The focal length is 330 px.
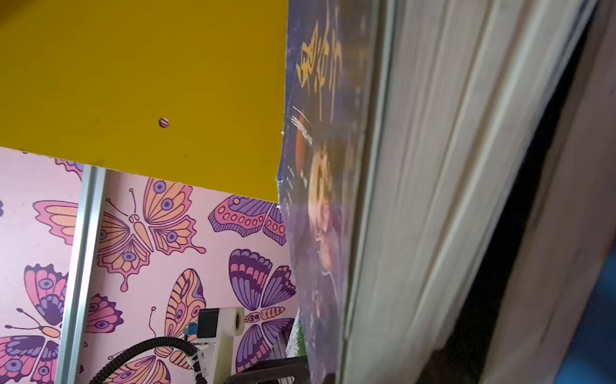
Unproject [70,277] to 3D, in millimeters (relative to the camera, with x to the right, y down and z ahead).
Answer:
(-394, 138, 629)

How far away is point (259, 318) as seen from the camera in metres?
0.769

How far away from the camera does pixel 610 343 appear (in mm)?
76

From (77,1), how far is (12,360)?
713mm

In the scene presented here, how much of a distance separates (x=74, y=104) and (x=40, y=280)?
55.7 cm

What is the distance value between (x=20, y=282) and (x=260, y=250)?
0.393 meters

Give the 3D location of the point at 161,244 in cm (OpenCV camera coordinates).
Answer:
(-26.8, 9.4, 67.3)

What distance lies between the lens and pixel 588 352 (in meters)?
0.080

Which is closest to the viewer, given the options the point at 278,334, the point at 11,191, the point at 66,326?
the point at 11,191

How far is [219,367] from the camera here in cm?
38.0

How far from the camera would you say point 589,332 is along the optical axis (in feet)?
0.265

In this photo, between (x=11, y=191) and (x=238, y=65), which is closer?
(x=238, y=65)

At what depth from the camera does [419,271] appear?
0.060 m

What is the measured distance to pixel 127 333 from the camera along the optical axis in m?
0.703

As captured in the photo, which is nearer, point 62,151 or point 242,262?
point 62,151

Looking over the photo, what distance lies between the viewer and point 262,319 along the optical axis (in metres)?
0.771

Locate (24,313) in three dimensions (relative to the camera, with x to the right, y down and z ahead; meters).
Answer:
(-0.484, 0.201, 0.655)

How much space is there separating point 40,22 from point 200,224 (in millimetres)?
492

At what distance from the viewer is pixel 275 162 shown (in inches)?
10.48

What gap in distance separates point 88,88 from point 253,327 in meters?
0.646

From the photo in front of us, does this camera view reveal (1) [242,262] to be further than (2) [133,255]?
Yes

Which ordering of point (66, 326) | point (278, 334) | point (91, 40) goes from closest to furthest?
1. point (91, 40)
2. point (66, 326)
3. point (278, 334)

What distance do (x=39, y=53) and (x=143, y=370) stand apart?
0.697 metres
